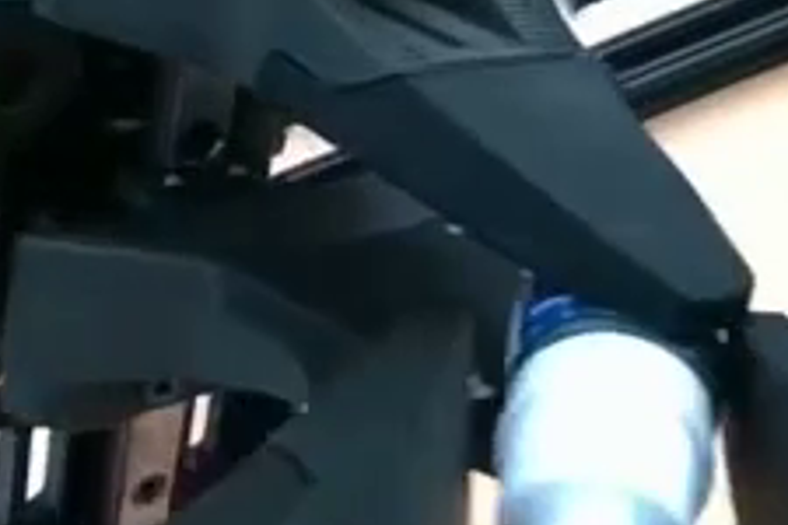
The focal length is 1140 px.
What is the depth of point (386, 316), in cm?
12.0
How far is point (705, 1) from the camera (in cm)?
62.3
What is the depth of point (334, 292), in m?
0.12
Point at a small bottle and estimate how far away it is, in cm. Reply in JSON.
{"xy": [604, 421], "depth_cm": 8.3}
